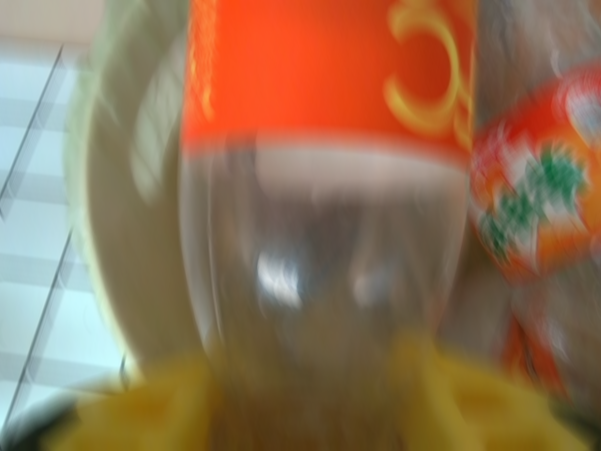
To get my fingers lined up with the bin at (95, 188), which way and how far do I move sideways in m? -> 0.069 left
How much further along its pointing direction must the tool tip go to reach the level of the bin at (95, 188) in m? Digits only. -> 0.045
